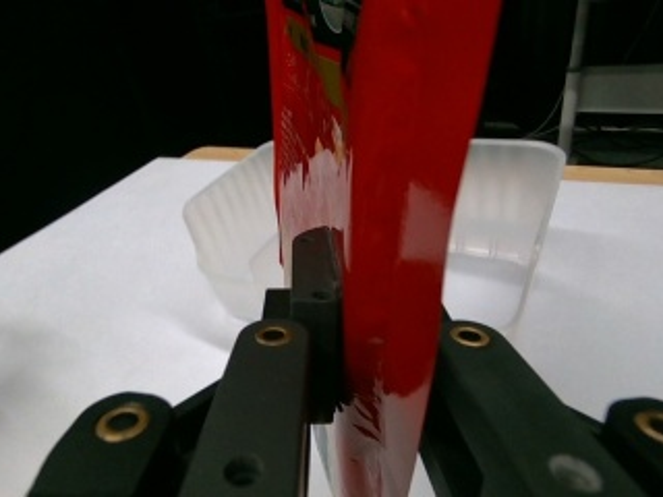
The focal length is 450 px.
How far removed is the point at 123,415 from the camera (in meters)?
0.060

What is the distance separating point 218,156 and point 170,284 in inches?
13.09

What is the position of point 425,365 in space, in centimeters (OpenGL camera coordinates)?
(1.3, -1.6, -6.2)

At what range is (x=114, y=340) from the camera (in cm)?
35.2

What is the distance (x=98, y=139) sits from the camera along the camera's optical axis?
48.62 inches

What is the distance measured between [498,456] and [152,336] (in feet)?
1.115

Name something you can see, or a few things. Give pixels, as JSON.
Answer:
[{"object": "clear container", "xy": [500, 208]}, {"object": "red pouch", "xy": [396, 156]}]

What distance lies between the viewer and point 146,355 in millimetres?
332

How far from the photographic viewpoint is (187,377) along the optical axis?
0.306m

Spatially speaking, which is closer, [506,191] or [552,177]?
[552,177]

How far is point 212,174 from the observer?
59.3 centimetres

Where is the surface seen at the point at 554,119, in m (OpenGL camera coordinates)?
(0.847, 0.494, -1.760)

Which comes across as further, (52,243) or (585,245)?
(52,243)

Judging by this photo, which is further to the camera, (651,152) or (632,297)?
(651,152)

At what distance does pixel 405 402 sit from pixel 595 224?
0.361 metres

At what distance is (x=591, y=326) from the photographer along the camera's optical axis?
28.5 centimetres

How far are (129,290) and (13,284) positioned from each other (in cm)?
15.4

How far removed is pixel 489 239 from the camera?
347 millimetres
